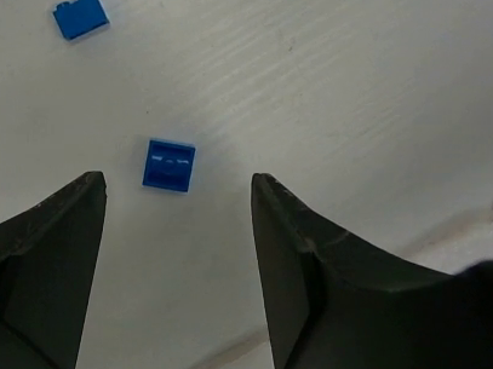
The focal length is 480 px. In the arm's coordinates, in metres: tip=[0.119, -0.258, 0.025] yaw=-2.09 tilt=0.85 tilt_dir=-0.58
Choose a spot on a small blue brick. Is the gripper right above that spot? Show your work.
Small blue brick: pixel (168, 160)
Spot straight below the gripper: (183, 177)
Gap right in the image ≈ -0.005 m
Gap up in the image ≈ 0.006 m
Image right, in the arm's axes = (cos(yaw), sin(yaw)) = (cos(-2.09), sin(-2.09)) = (-0.496, -0.868)
Image up, in the arm's axes = (-sin(yaw), cos(yaw)) = (0.868, -0.496)
Move = gap right * image right + gap up * image up = -0.005 * (-0.496, -0.868) + 0.006 * (0.868, -0.496) = (0.008, 0.001) m
Target = tip + move = (0.119, -0.258) + (0.008, 0.001) = (0.127, -0.257) m
Distance to move = sqrt(0.008^2 + 0.001^2) = 0.008 m
Lined up (within 0.02 m)? 0.008 < 0.02, so yes
